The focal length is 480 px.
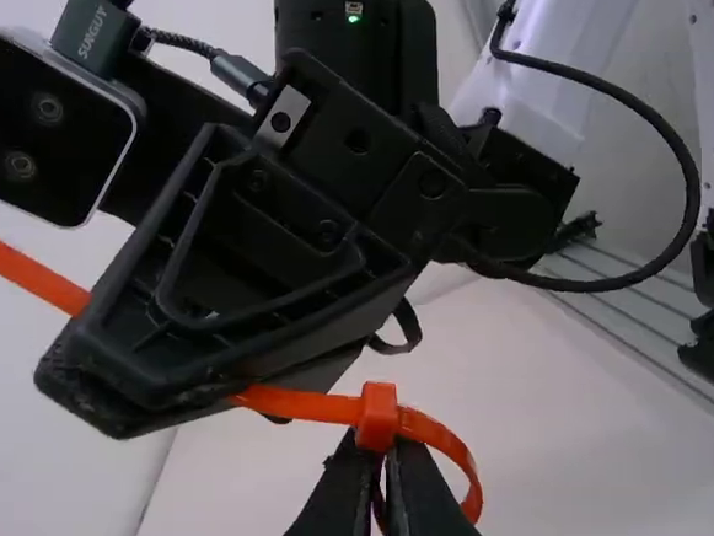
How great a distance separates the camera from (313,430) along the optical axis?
2.261 ft

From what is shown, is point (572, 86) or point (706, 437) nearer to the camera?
point (572, 86)

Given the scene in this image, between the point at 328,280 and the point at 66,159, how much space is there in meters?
0.090

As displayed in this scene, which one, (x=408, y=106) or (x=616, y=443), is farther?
(x=616, y=443)

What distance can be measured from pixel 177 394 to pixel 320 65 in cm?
10.1

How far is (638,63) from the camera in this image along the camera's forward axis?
786 mm

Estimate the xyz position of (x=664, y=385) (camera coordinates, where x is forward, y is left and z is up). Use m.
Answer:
(0.483, -0.321, -0.123)

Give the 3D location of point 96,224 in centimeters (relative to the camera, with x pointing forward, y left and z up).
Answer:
(80.4, 42.8, 7.2)

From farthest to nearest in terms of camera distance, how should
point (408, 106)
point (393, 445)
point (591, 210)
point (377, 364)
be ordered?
point (591, 210), point (377, 364), point (408, 106), point (393, 445)

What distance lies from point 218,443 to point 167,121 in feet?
2.365

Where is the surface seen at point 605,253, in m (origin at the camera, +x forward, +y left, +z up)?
(0.712, -0.378, 0.022)

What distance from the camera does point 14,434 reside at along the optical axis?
22.25 inches

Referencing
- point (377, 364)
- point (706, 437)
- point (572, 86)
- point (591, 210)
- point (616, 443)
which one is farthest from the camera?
point (591, 210)

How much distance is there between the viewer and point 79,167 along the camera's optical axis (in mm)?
139

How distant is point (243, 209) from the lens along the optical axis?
0.382ft

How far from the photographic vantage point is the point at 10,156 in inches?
5.27

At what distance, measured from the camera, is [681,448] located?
41.2cm

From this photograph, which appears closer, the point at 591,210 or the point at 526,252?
the point at 526,252

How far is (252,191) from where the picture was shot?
0.120 metres

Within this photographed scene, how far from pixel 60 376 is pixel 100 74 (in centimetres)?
10.6

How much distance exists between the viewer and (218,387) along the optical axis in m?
0.077

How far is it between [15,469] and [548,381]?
61.8 centimetres

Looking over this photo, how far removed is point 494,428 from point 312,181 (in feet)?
1.587
